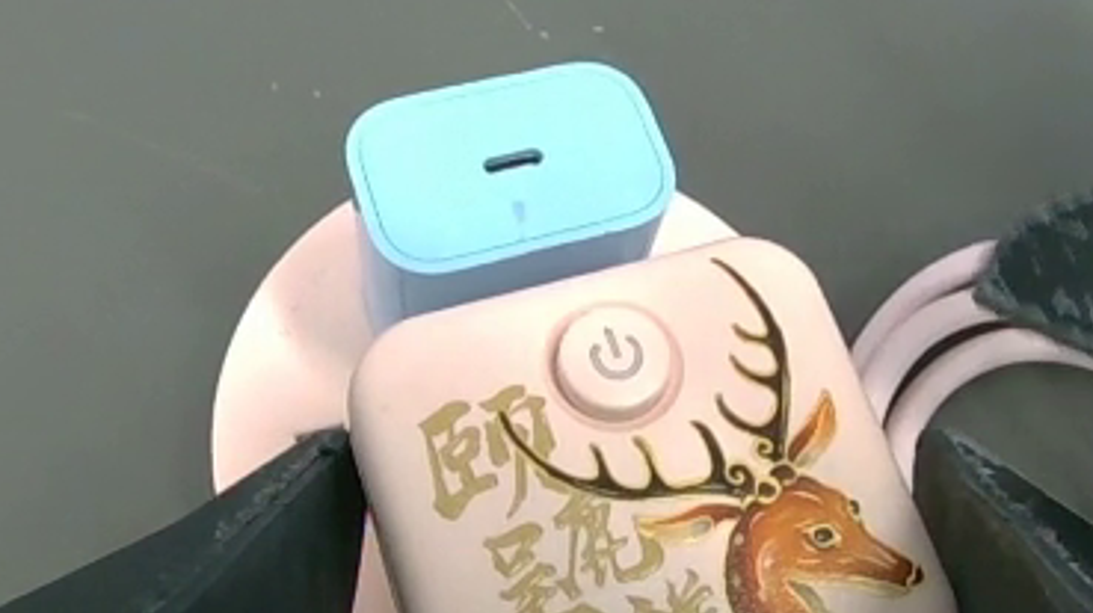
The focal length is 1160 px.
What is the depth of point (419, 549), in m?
0.112
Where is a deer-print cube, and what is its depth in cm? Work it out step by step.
Position in the image: (659, 590)
Edge pixels: (400, 606), (887, 456)
Span in the image = sqrt((887 - 400)^2 + (606 - 456)^2) = 510 px
Actual span: about 5.2 cm
Depth = focal length * actual span / span in the image = 1160 * 5.2 / 510 = 11.8 cm
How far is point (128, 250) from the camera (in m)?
0.211
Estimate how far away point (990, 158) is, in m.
0.251
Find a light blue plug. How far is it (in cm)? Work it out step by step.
Position in the image: (502, 185)
Edge pixels: (359, 221), (663, 140)
Span in the image = sqrt((663 - 359)^2 + (221 - 140)^2) = 315 px
Actual span: about 4.1 cm
Depth = focal length * actual span / span in the image = 1160 * 4.1 / 315 = 15.1 cm
